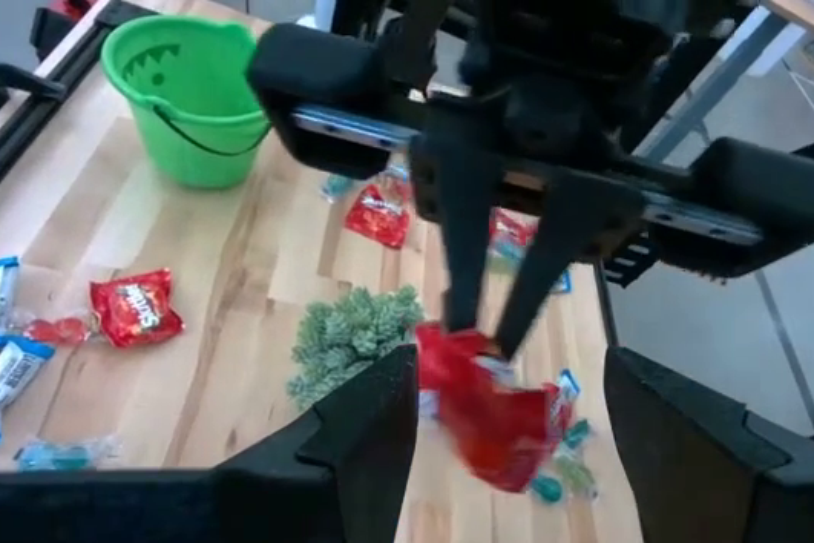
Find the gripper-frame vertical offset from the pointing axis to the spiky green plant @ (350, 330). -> You'd move 125 mm down.
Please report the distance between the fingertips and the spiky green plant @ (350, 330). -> It's 326 mm.
